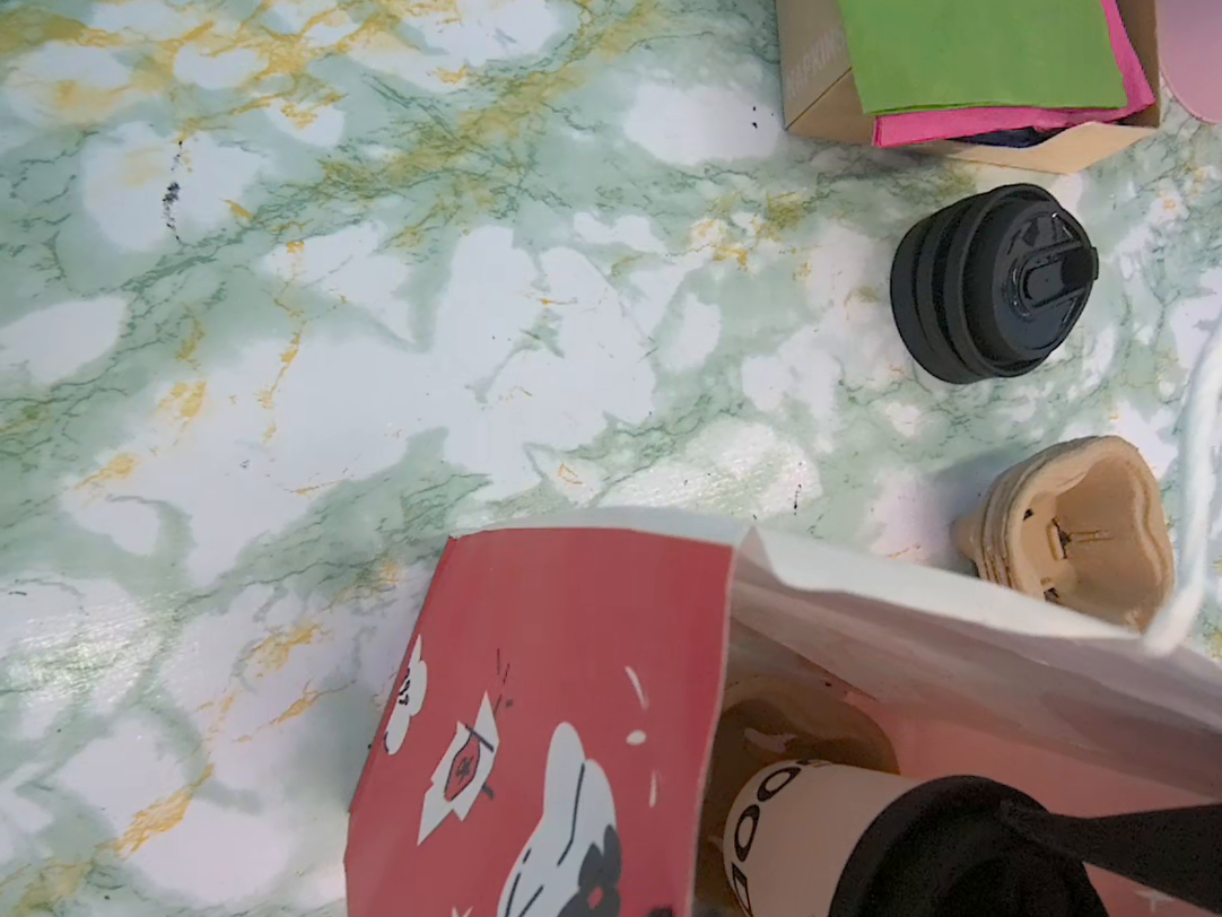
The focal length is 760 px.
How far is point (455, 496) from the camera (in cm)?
31.7
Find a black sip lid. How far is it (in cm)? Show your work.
Location: (996, 267)
Opposite edges: (951, 204), (1035, 366)
Span in pixels = sqrt((1035 - 951)**2 + (366 - 204)**2) = 182 px
Actual span ~ 8.6 cm
Distance = focal length * actual span / span in pixels = 760 * 8.6 / 182 = 35.9 cm
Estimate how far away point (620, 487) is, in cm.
34.6
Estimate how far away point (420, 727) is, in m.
0.235
